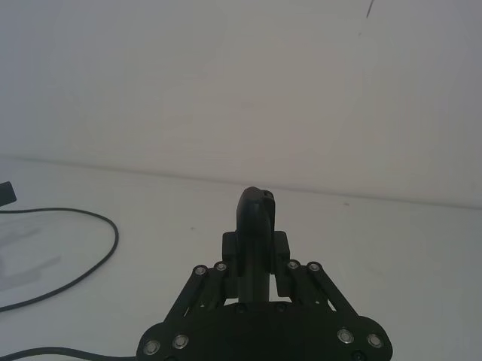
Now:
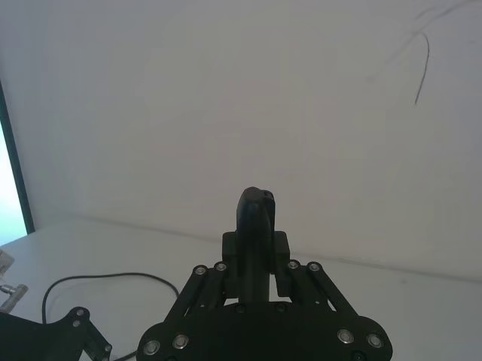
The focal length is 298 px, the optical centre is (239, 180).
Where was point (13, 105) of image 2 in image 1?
out of view
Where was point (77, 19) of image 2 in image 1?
out of view
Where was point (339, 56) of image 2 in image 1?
out of view
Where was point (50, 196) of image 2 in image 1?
out of view
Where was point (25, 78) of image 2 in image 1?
out of view
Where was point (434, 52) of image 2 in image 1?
out of view
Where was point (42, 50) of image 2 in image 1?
out of view
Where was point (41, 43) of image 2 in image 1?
out of view
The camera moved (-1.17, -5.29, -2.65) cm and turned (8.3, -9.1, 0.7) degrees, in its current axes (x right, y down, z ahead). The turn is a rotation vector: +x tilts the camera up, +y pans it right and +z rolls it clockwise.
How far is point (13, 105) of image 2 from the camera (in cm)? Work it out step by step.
Match in image 1: out of view, so can't triangulate
Depth: about 82.6 cm
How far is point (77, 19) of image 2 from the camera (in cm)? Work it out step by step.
Match in image 1: out of view, so can't triangulate
Depth: about 66.4 cm
